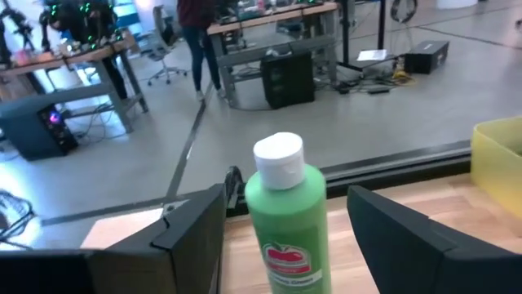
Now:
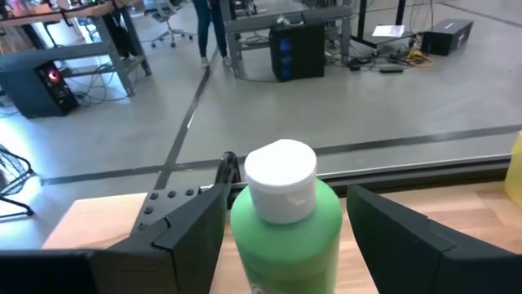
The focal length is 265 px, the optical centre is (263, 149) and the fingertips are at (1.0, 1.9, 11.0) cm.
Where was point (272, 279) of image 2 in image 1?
[277, 233]
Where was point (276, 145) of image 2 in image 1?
[275, 136]
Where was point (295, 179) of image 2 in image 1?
[288, 154]
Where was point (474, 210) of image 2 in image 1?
[448, 197]
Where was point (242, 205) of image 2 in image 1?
[254, 185]
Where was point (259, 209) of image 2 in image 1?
[265, 179]
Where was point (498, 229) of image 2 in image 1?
[469, 211]
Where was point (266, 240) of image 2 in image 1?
[270, 202]
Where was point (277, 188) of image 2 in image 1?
[276, 160]
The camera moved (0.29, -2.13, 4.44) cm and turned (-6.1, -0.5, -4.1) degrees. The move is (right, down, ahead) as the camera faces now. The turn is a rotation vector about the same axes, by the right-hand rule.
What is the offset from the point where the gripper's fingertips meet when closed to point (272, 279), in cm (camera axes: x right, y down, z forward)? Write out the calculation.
Same point in image 1: (277, 233)
Lens distortion: small
Without the rotation = (277, 233) rotated by (6.1, 0.5, 4.1) degrees = (274, 204)
Shift in y = 204 - 279 = -75 px
Pixels from centre = 204 - 149 = 55 px
Depth = (focal length * move down - pixels from centre * move ahead) / shift = (265 * (-2.13) - 55 * 4.44) / (-75) = (-564.45 - 244.2) / (-75) = -808.65 / (-75) = 10.8 cm
Right of the camera = (x - centre x) * depth / focal length = (272 - 263) * 10.8 / 265 = 0.4 cm
Down from the camera = (y - centre y) * depth / focal length = (279 - 149) * 10.8 / 265 = 5.3 cm
From the fingertips = (right, down, depth) - fingertips = (0.4, 5.3, 10.8) - (1.0, 1.9, 11.0) = (-0.6, 3.4, -0.2) cm
Between the fingers? no
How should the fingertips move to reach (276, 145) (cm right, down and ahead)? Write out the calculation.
Same point in image 1: (275, 136)
Lens distortion: small
Without the rotation = (275, 136) rotated by (6.1, 0.5, 4.1) degrees = (279, 108)
Shift in y = 108 - 145 = -37 px
Pixels from centre = 108 - 149 = -41 px
Depth = (focal length * move down - pixels from centre * move ahead) / shift = (265 * (-2.13) - (-41) * 4.44) / (-37) = (-564.45 - (-182.04)) / (-37) = -382.41 / (-37) = 10.3 cm
Right of the camera = (x - centre x) * depth / focal length = (276 - 263) * 10.3 / 265 = 0.5 cm
Down from the camera = (y - centre y) * depth / focal length = (145 - 149) * 10.3 / 265 = -0.2 cm
From the fingertips = (right, down, depth) - fingertips = (0.5, -0.2, 10.3) - (1.0, 1.9, 11.0) = (-0.5, -2.1, -0.7) cm
Between the fingers? no
